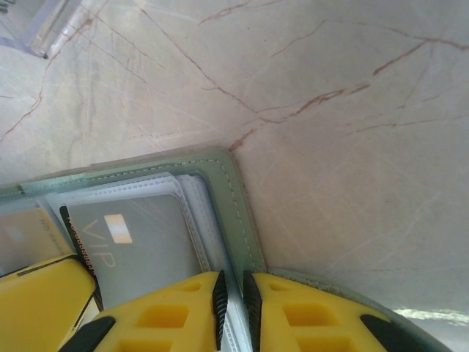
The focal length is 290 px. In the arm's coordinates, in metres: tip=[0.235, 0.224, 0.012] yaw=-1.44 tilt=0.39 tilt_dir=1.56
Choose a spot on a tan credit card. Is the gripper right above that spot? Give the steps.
Tan credit card: at (31, 238)
Where the gripper would land: (236, 284)
Offset right in the picture ≈ -0.101 m
Offset up in the picture ≈ -0.008 m (measured parallel to the ground, though from here the point appears above the landing spot)
Picture right, in the arm's axes = (cos(yaw), sin(yaw)) = (cos(-1.44), sin(-1.44)) = (0.130, -0.991)
Picture up, in the arm's axes = (-sin(yaw), cos(yaw)) = (0.991, 0.130)
Move = offset right * picture right + offset up * picture up = -0.101 * (0.130, -0.991) + (-0.008) * (0.991, 0.130) = (-0.021, 0.099) m
Goal = tip + move = (0.235, 0.224) + (-0.021, 0.099) = (0.214, 0.323) m
Length of the move = sqrt((-0.021)^2 + 0.099^2) = 0.101 m
Lined up (within 0.02 m)? 0.101 >= 0.02, so no
